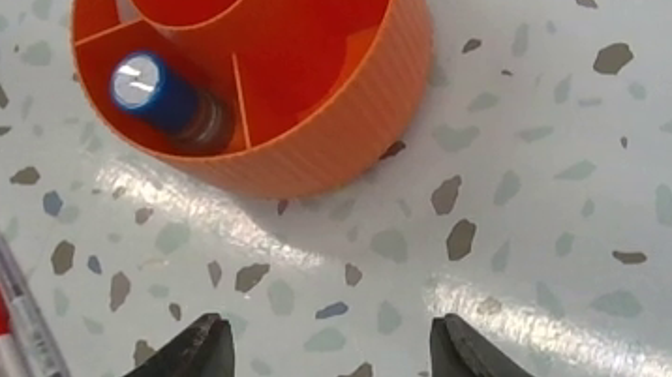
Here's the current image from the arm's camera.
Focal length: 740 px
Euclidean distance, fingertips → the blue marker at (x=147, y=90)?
About 7.6 inches
